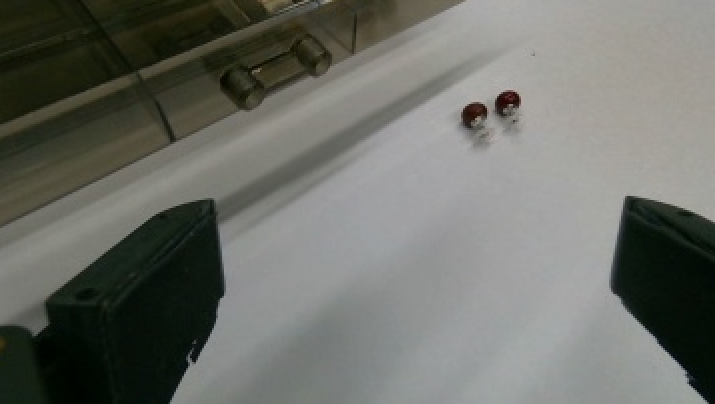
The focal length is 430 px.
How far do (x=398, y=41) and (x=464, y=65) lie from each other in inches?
1.45

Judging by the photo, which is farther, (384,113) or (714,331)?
(384,113)

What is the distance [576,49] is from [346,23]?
149 mm

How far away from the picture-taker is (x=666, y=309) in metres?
0.075

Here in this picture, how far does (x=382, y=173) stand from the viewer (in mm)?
175

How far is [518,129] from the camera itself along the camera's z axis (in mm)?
192

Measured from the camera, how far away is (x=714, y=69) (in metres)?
0.225

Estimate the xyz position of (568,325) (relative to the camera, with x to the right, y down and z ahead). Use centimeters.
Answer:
(7.0, 4.1, 14.3)

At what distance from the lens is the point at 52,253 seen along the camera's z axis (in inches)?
5.89

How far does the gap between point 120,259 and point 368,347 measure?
0.290 ft

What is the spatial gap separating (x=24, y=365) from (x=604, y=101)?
232 millimetres

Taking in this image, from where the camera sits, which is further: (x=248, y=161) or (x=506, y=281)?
(x=248, y=161)

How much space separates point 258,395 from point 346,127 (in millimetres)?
110

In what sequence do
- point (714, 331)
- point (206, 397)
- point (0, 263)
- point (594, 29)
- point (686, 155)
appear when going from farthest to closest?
point (594, 29) > point (686, 155) > point (0, 263) > point (206, 397) > point (714, 331)

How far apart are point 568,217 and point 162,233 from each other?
0.148 metres

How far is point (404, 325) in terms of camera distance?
0.461 feet

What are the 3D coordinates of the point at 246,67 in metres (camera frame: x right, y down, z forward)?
(-0.033, -0.041, 0.131)

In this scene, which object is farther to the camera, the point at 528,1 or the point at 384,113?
the point at 528,1

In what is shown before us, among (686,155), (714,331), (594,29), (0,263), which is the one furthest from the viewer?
(594,29)

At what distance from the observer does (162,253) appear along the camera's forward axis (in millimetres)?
69

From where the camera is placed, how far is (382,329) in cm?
14.0

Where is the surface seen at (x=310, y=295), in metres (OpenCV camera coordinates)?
(-0.015, 0.031, 0.145)

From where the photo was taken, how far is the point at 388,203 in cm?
16.7
